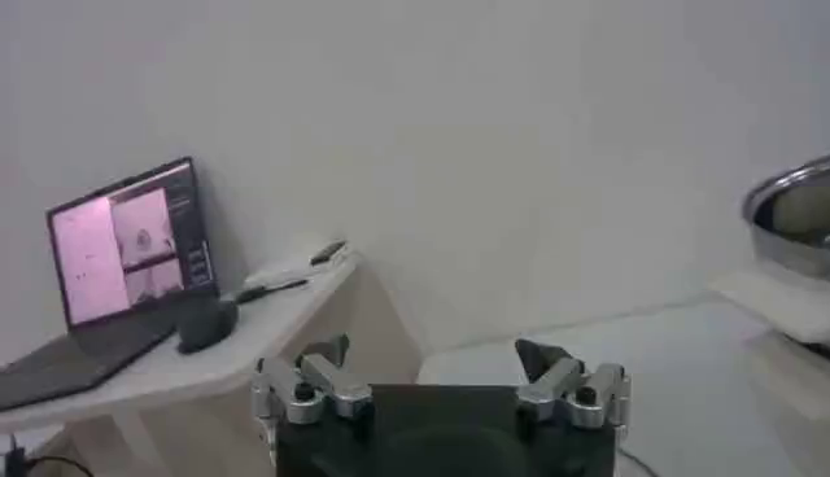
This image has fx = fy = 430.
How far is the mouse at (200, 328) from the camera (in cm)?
52.3
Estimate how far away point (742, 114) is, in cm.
55.1
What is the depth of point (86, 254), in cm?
82.2
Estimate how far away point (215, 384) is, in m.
0.412
